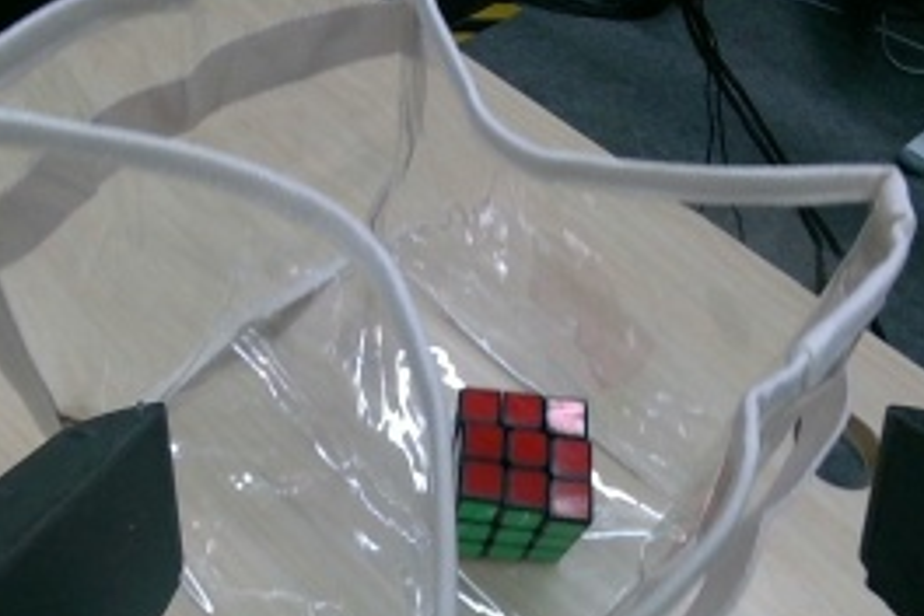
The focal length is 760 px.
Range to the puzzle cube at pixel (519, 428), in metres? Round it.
0.32 metres, roughly.
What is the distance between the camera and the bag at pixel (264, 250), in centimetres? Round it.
About 44 centimetres.
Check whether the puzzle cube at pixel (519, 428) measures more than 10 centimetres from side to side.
No.
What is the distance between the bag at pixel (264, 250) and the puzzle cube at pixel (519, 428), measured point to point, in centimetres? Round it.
I'd say 20 centimetres.
